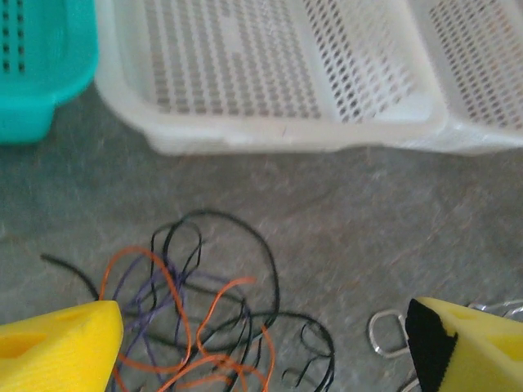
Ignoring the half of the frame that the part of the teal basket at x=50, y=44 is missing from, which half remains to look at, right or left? left
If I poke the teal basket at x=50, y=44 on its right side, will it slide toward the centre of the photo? no
